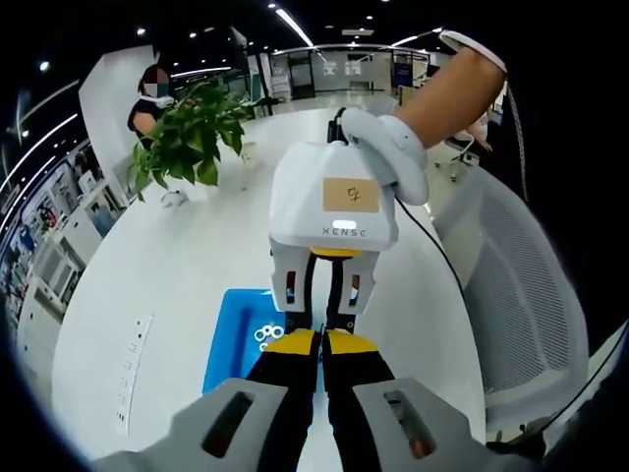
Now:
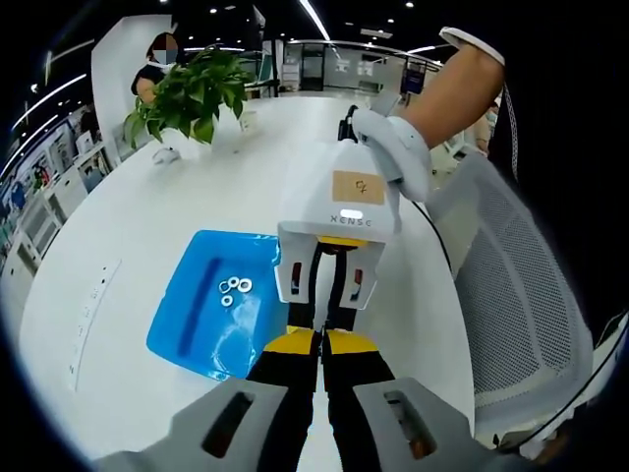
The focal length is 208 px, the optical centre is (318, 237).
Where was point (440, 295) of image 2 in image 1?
[451, 315]
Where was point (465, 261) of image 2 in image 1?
[474, 275]
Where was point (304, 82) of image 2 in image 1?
[295, 91]
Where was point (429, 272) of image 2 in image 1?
[440, 295]
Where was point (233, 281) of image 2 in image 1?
[267, 330]
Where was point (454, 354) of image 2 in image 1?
[465, 367]
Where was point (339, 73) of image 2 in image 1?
[328, 76]
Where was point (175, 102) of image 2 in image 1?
[173, 151]
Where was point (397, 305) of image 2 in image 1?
[412, 331]
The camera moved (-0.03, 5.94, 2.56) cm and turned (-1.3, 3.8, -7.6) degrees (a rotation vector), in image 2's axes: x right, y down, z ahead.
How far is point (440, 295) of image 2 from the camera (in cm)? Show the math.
In image 1: (451, 315)
Lens distortion: too large to triangulate
Depth by eye ≈ 24.9 cm
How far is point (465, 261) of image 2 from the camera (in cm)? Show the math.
In image 1: (474, 275)
Lens distortion: too large to triangulate
Depth by eye ≈ 30.5 cm
